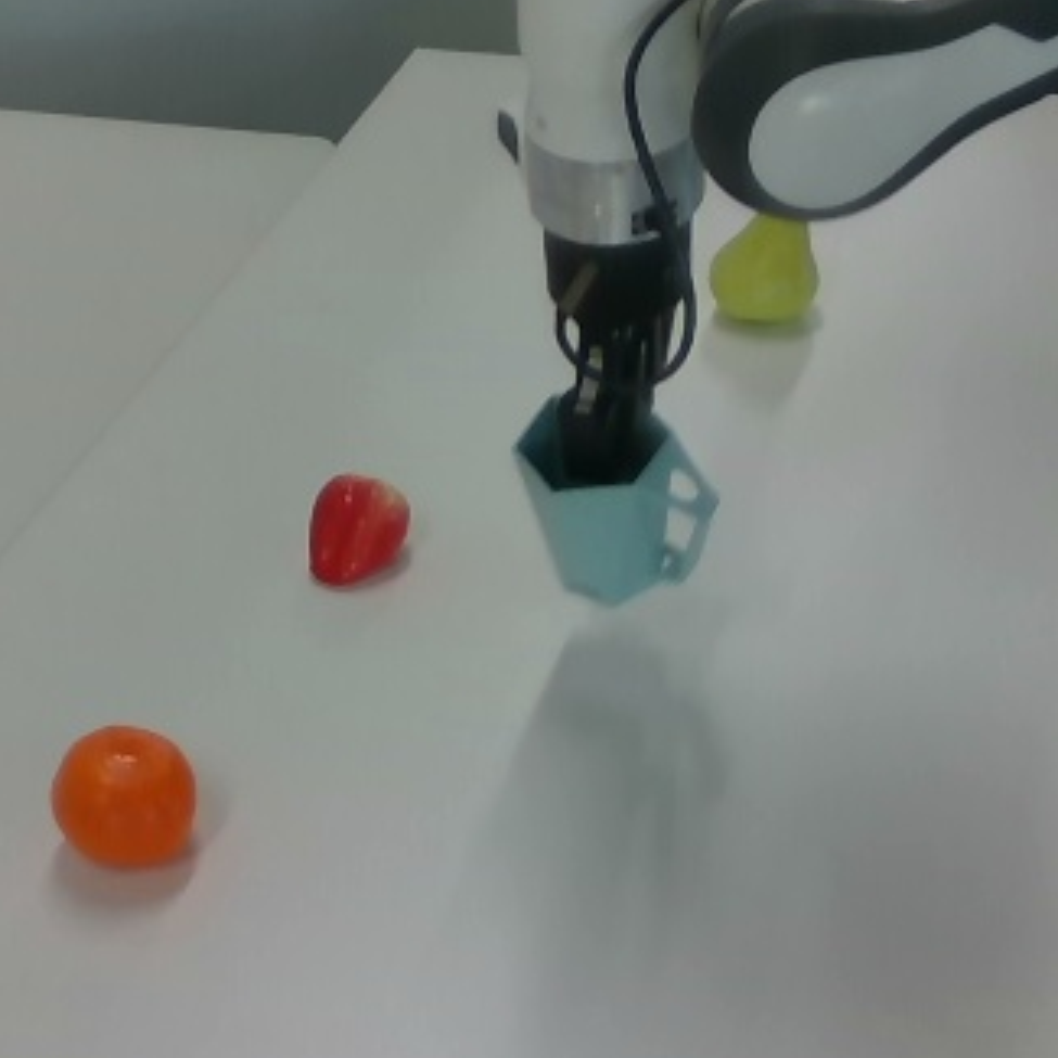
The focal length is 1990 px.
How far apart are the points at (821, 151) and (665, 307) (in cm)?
19.3
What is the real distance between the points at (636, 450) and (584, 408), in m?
0.084
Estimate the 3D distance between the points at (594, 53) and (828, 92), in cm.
12.8
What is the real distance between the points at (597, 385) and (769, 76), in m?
0.238
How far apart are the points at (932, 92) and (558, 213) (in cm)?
20.8
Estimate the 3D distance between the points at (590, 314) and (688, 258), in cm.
5.6
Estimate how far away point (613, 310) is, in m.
1.001
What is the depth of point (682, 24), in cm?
89.5
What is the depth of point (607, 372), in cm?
102.4
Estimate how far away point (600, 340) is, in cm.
101.6
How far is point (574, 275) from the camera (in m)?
0.997
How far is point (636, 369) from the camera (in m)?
1.044
